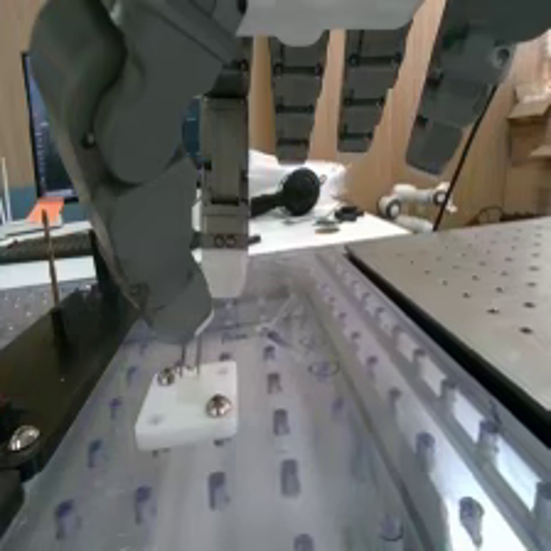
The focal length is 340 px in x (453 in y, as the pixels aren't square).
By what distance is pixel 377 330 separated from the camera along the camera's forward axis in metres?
0.20

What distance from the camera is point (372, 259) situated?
328 millimetres

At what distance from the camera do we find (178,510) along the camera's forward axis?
0.11 meters

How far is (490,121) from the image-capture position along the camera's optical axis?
2791mm

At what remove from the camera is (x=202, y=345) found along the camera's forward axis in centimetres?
20.1

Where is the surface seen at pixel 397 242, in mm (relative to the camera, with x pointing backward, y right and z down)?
(-374, 131, -27)

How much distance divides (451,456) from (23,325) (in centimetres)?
29.4

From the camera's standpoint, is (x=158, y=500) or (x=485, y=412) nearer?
(x=158, y=500)

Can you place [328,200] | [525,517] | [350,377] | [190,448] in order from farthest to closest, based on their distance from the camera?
[328,200], [350,377], [190,448], [525,517]

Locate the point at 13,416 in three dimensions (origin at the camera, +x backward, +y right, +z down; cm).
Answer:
(-14.2, -11.3, 4.6)

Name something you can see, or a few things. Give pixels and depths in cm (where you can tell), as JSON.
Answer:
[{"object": "thin metal wire paper clip", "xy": [198, 352]}, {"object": "small white rectangular block", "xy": [161, 424], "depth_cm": 13.2}, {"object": "black fixture", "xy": [92, 357], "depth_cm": 18.3}, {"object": "slim brown stick", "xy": [50, 261]}]

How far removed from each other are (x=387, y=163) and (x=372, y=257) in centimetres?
252.2

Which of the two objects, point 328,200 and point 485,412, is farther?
point 328,200

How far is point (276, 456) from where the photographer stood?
12.3cm

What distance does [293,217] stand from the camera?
94.5 cm

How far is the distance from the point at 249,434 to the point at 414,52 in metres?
2.95

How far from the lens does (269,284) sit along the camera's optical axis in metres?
0.28

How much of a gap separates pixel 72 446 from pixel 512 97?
3520 mm
